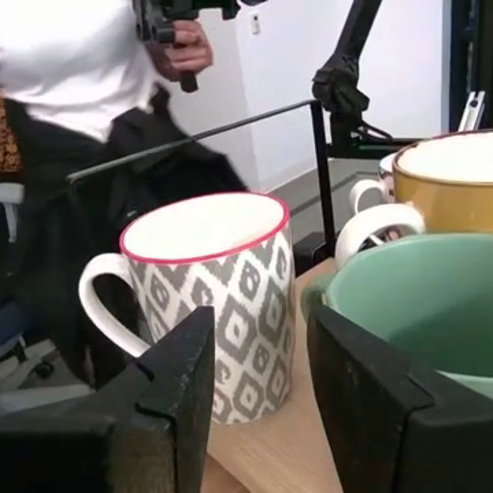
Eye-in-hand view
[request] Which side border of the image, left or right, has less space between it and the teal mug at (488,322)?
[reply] right
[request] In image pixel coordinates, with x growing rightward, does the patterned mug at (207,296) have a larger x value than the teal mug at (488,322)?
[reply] no
